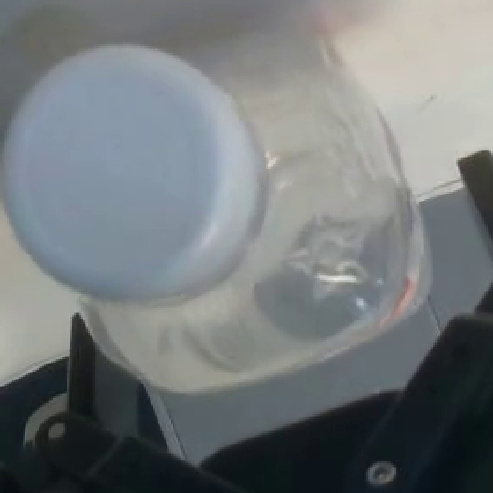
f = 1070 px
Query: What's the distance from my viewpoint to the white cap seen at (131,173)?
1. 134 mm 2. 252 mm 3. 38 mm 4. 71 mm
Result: 1.
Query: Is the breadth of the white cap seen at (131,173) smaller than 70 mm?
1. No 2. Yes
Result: 2.
